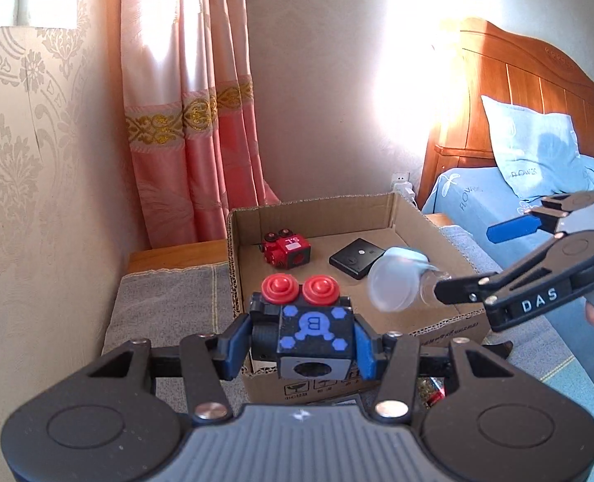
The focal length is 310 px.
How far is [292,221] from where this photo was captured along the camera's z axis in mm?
427

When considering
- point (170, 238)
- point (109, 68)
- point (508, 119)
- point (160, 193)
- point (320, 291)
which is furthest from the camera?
point (508, 119)

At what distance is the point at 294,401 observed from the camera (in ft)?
0.779

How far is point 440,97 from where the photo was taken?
924mm

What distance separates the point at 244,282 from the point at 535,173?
112.6 centimetres

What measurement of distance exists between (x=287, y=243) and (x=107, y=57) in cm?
40.3

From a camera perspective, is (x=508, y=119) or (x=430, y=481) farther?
(x=508, y=119)

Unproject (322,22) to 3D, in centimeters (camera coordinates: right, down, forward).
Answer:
(8.4, -73.5, 84.1)

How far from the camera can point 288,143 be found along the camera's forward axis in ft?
3.478

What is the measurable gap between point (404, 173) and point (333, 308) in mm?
1224

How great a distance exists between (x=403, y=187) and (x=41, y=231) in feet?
4.092

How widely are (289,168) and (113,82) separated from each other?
78.4cm

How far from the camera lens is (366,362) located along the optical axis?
105 millimetres

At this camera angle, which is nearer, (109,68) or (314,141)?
(109,68)

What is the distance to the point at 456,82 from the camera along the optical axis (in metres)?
0.881

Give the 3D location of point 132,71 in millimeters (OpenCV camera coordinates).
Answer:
(-250, -258, 365)

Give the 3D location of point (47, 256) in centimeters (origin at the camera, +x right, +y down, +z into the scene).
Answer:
(-24.5, 1.3, 22.8)

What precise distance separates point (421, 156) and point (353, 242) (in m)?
0.975

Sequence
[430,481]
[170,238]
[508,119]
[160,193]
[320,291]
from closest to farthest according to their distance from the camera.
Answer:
[430,481]
[320,291]
[160,193]
[170,238]
[508,119]

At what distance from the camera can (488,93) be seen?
90.8 centimetres

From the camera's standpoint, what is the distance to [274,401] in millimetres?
228

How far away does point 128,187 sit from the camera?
18.54 inches

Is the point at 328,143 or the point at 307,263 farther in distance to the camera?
the point at 328,143
